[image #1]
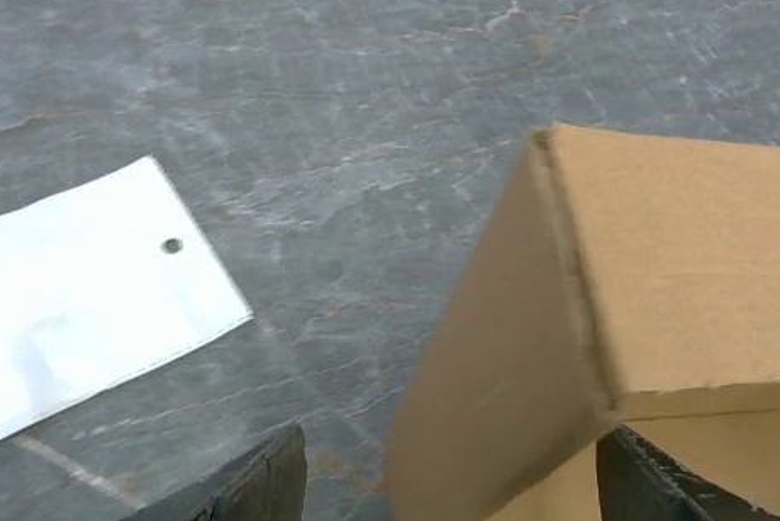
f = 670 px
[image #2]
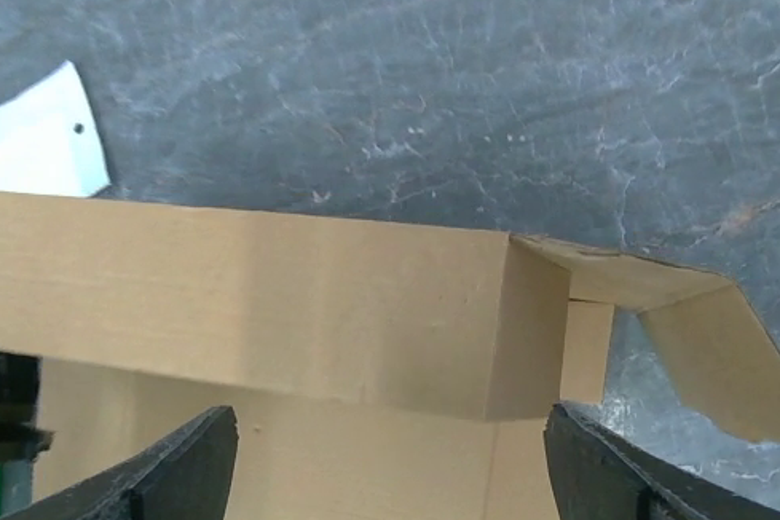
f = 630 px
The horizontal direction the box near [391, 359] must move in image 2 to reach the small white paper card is left.
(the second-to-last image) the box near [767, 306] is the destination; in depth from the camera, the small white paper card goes closer
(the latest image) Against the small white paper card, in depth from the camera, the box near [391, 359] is closer.
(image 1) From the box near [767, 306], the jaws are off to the left as seen in the photo.
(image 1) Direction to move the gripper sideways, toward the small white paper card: left.
